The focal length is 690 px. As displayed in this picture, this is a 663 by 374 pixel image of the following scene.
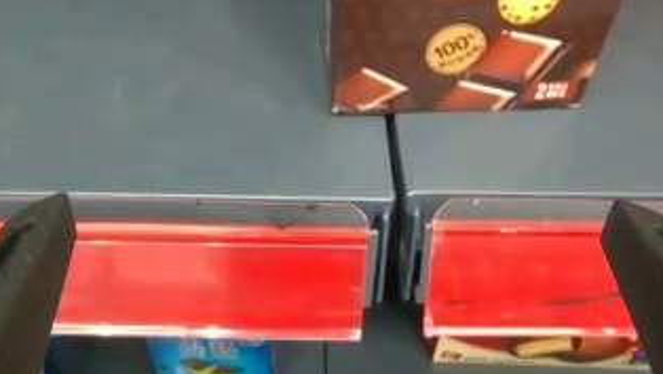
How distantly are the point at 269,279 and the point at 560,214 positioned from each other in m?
0.095

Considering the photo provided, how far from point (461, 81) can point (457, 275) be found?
6.7 centimetres

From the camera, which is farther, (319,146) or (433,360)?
(433,360)

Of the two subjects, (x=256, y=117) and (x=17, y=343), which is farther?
(x=256, y=117)

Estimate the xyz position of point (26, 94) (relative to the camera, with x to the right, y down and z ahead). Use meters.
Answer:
(-0.113, -0.034, 0.252)

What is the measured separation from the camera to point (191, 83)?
0.849 feet

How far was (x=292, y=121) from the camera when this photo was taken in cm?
24.6

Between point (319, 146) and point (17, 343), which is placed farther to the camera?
point (319, 146)

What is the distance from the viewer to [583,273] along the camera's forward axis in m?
0.227

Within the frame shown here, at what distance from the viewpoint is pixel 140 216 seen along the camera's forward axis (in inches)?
8.66

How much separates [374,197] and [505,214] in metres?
0.042

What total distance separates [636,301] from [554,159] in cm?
12.8

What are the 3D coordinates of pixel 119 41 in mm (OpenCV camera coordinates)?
(-85, -58, 275)

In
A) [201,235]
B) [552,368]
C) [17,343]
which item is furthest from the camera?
[552,368]

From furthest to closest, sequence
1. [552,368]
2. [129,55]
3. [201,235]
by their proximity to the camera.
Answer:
[552,368]
[129,55]
[201,235]

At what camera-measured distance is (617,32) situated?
11.38 inches

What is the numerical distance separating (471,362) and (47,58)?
0.493 metres

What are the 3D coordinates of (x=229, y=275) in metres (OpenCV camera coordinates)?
(-0.033, 0.029, 0.221)

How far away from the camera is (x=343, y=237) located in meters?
0.217

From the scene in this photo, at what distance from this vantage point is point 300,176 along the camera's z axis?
229 mm

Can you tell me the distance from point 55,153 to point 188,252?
6.1 centimetres

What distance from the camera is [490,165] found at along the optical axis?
23.4cm

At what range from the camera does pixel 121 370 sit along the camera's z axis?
2.005ft
